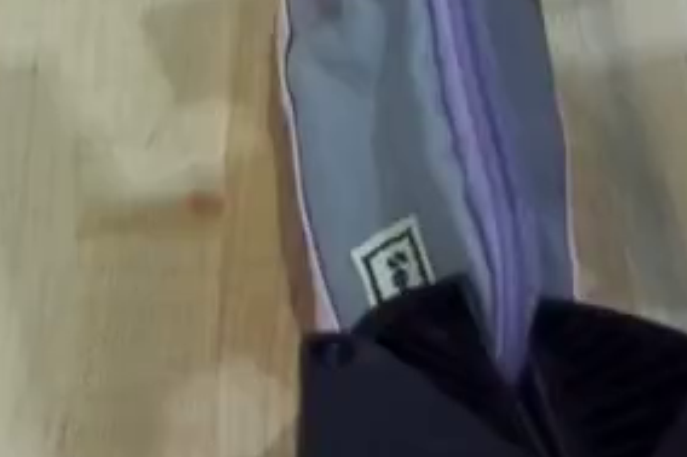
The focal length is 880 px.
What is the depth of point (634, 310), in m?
0.290
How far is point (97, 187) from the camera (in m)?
0.287
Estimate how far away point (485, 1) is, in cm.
21.2
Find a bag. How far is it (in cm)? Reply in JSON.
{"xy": [426, 124], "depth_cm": 20.4}
